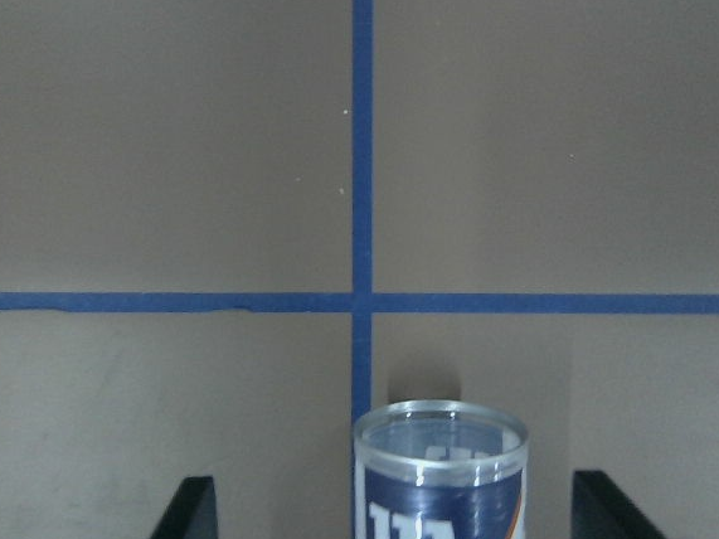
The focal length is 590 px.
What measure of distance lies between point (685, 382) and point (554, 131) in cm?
14.4

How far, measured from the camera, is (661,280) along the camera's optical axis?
297 mm

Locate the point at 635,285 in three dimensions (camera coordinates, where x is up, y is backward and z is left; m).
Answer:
(-0.008, -0.297, -0.138)

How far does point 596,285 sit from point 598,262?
0.45 inches

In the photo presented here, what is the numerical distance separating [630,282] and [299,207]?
0.170m

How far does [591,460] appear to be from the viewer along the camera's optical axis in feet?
0.983

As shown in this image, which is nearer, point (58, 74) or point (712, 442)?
point (58, 74)

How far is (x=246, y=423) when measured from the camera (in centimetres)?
29.3

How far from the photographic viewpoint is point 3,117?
11.06 inches

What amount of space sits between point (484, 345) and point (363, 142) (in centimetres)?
11.8

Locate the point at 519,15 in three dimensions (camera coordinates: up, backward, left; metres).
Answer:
(0.124, -0.288, -0.078)

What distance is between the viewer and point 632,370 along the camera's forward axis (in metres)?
0.298

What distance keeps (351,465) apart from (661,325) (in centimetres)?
17.2

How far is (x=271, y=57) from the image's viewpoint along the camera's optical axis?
0.284 metres

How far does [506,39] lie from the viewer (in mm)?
288

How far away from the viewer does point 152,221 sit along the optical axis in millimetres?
286

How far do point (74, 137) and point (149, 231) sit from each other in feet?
0.189

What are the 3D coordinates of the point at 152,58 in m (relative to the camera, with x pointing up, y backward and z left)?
(0.102, -0.282, 0.100)

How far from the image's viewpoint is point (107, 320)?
0.288 m
